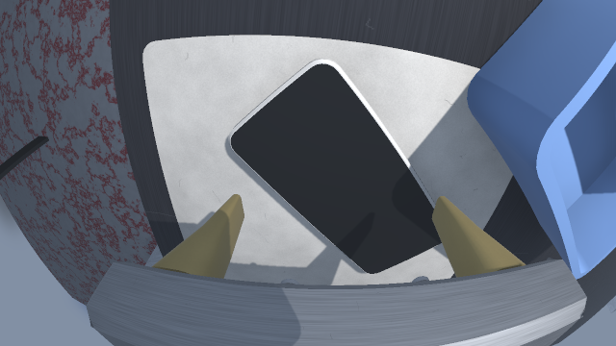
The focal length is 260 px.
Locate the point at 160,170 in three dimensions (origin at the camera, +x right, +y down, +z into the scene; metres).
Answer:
(-0.109, -0.002, 0.173)

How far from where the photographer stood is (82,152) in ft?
4.418

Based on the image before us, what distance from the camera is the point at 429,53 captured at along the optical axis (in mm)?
118

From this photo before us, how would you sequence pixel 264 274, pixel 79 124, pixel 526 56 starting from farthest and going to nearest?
pixel 79 124
pixel 264 274
pixel 526 56

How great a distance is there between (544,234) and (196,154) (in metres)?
0.320

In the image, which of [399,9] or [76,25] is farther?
[76,25]

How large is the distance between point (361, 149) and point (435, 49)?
0.069 m

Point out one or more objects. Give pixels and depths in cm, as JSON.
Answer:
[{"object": "phone", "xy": [338, 167], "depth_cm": 14.9}, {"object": "bin", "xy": [538, 110], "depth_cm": 7.2}]

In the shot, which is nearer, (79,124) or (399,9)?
(399,9)

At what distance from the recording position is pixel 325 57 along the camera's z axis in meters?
0.123

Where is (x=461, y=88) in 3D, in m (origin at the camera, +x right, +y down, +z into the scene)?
(0.085, -0.047, 0.124)

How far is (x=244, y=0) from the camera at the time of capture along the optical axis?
11.0 centimetres

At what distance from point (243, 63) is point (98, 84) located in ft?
5.063

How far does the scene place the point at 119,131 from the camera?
1239 mm

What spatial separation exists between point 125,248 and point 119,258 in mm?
279

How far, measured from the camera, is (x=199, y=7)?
0.112 m

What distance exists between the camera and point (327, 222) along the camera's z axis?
173 mm

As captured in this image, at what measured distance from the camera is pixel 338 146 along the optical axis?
14.2 cm
